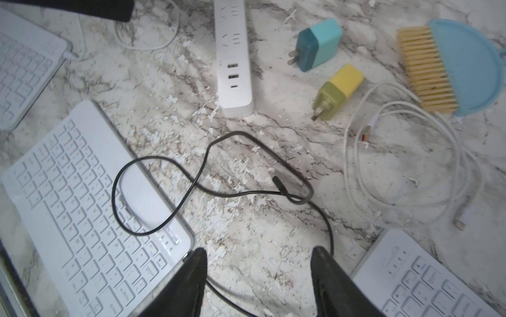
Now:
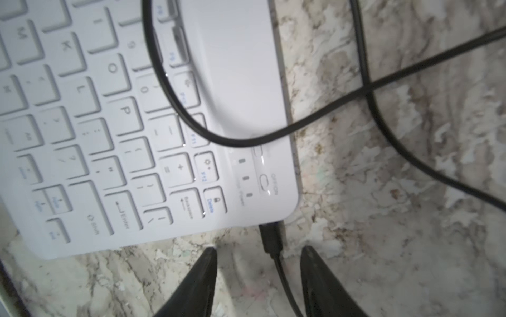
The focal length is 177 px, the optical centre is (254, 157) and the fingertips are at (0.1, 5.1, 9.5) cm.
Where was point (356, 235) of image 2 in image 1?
[227, 238]
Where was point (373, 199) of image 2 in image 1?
[223, 218]
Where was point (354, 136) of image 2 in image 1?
[201, 201]
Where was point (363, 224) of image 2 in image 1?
[226, 231]
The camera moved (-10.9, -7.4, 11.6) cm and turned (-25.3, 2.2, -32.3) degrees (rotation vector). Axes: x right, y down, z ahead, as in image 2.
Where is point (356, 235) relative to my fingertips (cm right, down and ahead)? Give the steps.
Same point in image 1: (227, 238)
Lens distortion: small
Without the rotation = (227, 238) rotated by (25.3, -2.2, 32.3) degrees = (206, 132)
Shift in x = 206 - 356 = -150 px
Pixels from centre = 206 - 254 = -48 px
Depth = (focal length * move right - pixels from centre * move ahead) / shift = (177 * (-10.9) - (-48) * 11.6) / (-150) = (-1929.3 - (-556.8)) / (-150) = -1372.5 / (-150) = 9.2 cm
Right of the camera: about 5.3 cm
Down from the camera: about 3.8 cm
Offset = (right, down, depth) - fingertips = (5.3, 3.8, 9.2) - (0.1, 5.1, 9.5) = (5.2, -1.3, -0.3) cm
Would closing now pinch that exact spot? no
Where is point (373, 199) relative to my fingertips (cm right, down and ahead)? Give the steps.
Same point in image 1: (223, 218)
Lens distortion: small
Without the rotation = (223, 218) rotated by (25.3, -2.2, 32.3) degrees = (211, 114)
Shift in x = 211 - 373 = -162 px
Pixels from centre = 211 - 254 = -43 px
Depth = (focal length * move right - pixels from centre * move ahead) / shift = (177 * (-10.9) - (-43) * 11.6) / (-162) = (-1929.3 - (-498.8)) / (-162) = -1430.5 / (-162) = 8.8 cm
Right of the camera = (x - centre x) * depth / focal length = (373 - 254) * 8.8 / 177 = 5.9 cm
Down from the camera = (y - centre y) * depth / focal length = (199 - 157) * 8.8 / 177 = 2.1 cm
Offset = (right, down, depth) - fingertips = (5.9, 2.1, 8.8) - (0.1, 5.1, 9.5) = (5.8, -3.0, -0.7) cm
Would closing now pinch that exact spot? no
